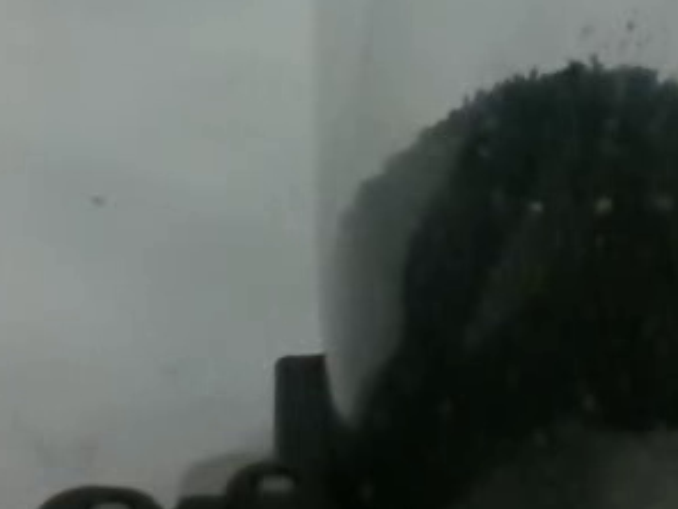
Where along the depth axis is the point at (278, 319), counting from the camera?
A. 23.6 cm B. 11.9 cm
A

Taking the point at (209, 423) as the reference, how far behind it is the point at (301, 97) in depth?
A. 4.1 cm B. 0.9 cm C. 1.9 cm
A

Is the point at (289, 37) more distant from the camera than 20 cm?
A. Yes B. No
A

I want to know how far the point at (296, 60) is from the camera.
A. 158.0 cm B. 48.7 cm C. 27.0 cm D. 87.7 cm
C

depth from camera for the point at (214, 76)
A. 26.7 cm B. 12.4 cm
A

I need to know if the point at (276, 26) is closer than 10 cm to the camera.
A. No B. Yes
A

